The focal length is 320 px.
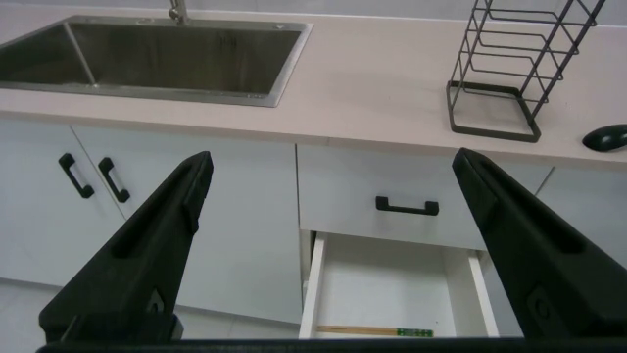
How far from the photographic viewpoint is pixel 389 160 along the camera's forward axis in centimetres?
49.5

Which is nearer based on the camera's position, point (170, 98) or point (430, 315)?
point (170, 98)

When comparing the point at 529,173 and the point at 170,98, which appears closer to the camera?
the point at 529,173

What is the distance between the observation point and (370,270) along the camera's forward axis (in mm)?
769

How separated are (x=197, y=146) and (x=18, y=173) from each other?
426 millimetres

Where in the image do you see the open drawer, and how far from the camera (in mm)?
(392,279), 752 mm

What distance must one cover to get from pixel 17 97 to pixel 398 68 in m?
0.694

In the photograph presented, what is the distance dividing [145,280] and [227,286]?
0.814m

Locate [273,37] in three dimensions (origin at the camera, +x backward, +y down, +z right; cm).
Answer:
(-81.9, -36.7, -9.7)

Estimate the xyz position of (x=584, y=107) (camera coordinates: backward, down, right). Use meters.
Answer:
(-0.536, -0.125, 0.457)

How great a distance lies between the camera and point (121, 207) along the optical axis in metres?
0.672

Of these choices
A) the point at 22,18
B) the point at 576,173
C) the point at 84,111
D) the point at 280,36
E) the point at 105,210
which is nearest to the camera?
the point at 576,173

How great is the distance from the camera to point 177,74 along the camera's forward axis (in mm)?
928

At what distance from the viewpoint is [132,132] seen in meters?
0.528

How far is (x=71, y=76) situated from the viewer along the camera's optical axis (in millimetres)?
900

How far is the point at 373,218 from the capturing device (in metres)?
0.586

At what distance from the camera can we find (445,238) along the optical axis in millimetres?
601
